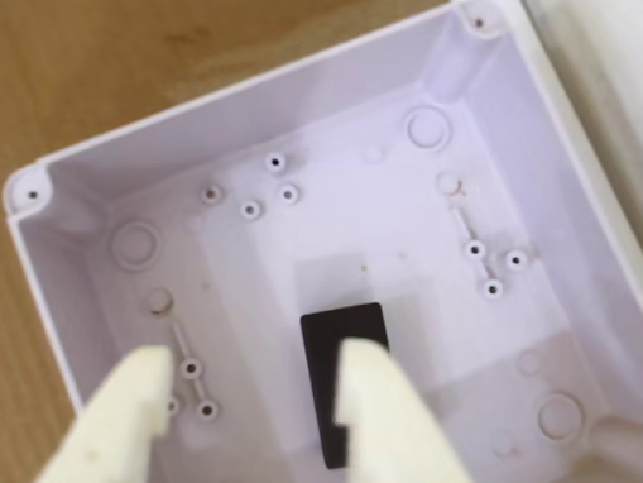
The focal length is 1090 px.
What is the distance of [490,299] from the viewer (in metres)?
0.274

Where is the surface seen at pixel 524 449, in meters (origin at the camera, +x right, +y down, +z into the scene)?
(0.050, 0.052, 0.271)

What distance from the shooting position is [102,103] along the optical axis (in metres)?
0.277

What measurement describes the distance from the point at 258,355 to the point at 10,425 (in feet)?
0.205

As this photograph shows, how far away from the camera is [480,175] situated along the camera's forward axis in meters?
0.278

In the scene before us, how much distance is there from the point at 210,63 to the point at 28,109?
0.047m

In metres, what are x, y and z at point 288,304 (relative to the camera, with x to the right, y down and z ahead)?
(-0.008, 0.016, 0.272)

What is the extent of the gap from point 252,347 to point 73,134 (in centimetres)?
7.0

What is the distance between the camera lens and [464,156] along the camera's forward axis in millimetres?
279

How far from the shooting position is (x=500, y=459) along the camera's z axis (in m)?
0.271

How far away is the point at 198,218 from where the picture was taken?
272mm

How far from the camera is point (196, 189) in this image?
0.893ft

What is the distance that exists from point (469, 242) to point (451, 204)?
1.1 cm

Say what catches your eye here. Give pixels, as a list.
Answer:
- pale lilac box [234,92]
- black block [327,364]

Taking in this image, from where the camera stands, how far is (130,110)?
0.910 feet
